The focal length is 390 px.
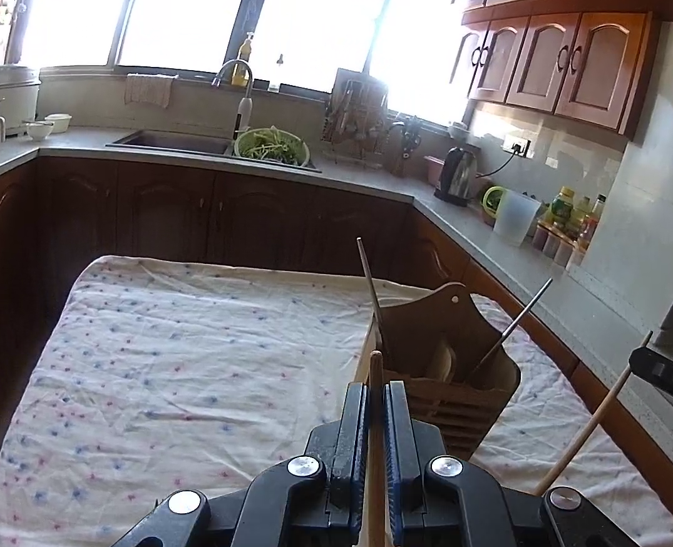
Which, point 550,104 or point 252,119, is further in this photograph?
point 252,119

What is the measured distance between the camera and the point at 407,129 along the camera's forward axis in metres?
1.67

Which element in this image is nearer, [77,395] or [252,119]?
[77,395]

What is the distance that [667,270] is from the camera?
0.69 m

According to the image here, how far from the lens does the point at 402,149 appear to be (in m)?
1.70

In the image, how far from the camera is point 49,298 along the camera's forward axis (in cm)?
125.3

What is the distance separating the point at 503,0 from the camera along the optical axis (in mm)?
1157

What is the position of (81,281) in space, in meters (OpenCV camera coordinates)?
(-0.406, 0.006, 0.518)

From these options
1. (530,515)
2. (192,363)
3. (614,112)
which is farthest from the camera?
(614,112)

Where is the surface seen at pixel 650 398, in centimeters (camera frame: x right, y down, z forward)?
(53.4, 21.0, 47.5)

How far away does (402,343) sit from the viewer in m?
0.38

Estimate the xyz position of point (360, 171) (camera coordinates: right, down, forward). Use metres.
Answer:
(0.098, -0.431, 1.590)

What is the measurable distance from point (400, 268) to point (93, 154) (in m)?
1.20

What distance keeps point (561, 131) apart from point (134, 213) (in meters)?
1.70

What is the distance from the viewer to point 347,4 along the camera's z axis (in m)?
1.66

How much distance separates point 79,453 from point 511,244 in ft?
4.00

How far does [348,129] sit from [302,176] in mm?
464

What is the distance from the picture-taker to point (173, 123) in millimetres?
1577

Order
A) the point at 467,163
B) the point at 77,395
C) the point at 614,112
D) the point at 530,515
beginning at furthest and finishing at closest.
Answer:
the point at 467,163, the point at 614,112, the point at 77,395, the point at 530,515

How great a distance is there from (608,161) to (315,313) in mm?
1227

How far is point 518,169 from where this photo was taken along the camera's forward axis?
63.62 inches

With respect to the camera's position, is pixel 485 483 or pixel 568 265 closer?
pixel 485 483
